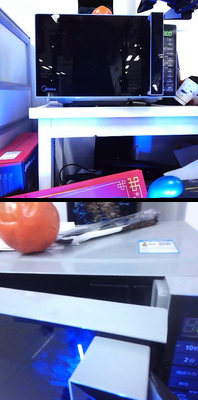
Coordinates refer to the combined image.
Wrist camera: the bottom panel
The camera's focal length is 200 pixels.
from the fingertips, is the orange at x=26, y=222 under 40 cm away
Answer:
Yes.
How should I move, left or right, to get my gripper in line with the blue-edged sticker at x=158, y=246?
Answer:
Right.
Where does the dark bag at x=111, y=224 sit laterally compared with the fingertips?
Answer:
Right: 45 mm.
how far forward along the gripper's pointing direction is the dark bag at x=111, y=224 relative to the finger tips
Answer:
Roughly 307 mm.
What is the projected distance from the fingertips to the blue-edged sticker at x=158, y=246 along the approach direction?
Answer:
Roughly 205 mm.
